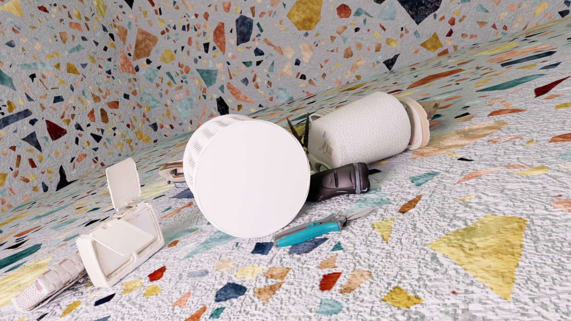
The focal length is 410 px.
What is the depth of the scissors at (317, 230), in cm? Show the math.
Edges: (273, 242), (372, 210)
Real span across the line of sight ≈ 14.6 cm
Span in the image = √((372 − 273)² + (242 − 210)²) = 104 px
Depth = focal length × real span ÷ span in the image = 410 × 14.6 ÷ 104 = 57.6 cm
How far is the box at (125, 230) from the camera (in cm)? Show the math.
Edges: (107, 167), (144, 262)
Real span across the line of sight ≈ 16.6 cm
Span in the image = √((144 − 107)² + (262 − 167)²) = 102 px
Depth = focal length × real span ÷ span in the image = 410 × 16.6 ÷ 102 = 66.7 cm
